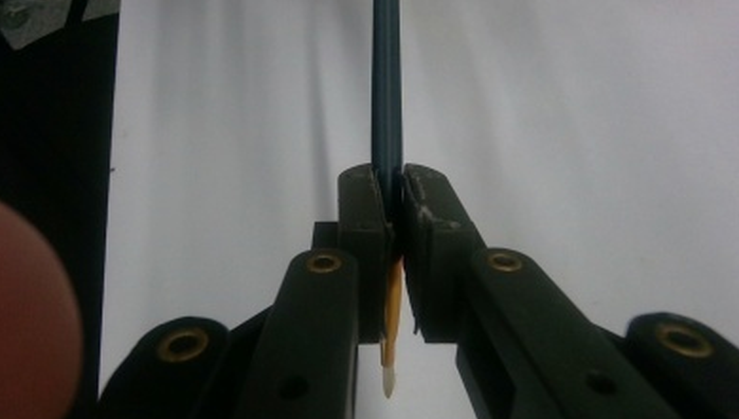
Query: Which one is more in the foreground, pixel (590, 359) or pixel (273, 99)?
Result: pixel (590, 359)
Query: So how far away from us is pixel (122, 186) in this picture in m?
Result: 0.196 m
Query: Could you estimate how far pixel (722, 167) is from the camera in m?
Result: 0.195 m
Query: How far would I have to move to get from pixel (251, 167) to pixel (122, 186) in a straight line in m?
Result: 0.063 m
Query: What's the length of the vector from pixel (664, 167) to pixel (722, 167) in m?
Result: 0.027 m
Query: Could you check if pixel (664, 167) is closer to the camera than 0.27 m? True or false?
Result: true
